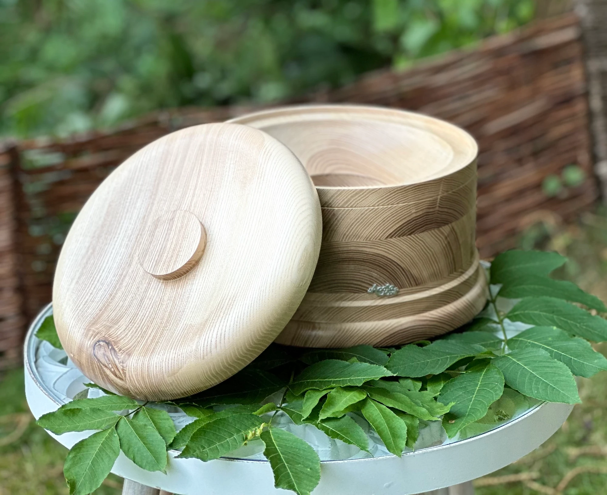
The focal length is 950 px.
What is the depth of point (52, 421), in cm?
74.0
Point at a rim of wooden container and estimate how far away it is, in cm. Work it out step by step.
Pixel: (381, 116)
Opposite edges: (228, 120), (476, 151)
Size in the image = √((476 - 228)² + (151 - 120)²) = 250 px
True size ≈ 25.5 cm
Depth = focal length · true size / size in the image = 950 · 25.5 / 250 = 96.9 cm
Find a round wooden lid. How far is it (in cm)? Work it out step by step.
Pixel: (186, 261)
Opposite edges: (86, 376), (288, 150)
Size in the image = √((288 - 86)² + (376 - 150)²) = 303 px
True size ≈ 24.6 cm
Depth = focal length · true size / size in the image = 950 · 24.6 / 303 = 77.1 cm
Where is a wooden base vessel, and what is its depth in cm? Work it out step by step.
Pixel: (383, 223)
Opposite edges: (361, 107), (407, 342)
Size in the image = √((407 - 361)² + (342 - 107)²) = 239 px
True size ≈ 20.7 cm
Depth = focal length · true size / size in the image = 950 · 20.7 / 239 = 82.3 cm
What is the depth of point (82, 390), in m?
0.81
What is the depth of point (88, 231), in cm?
82.6
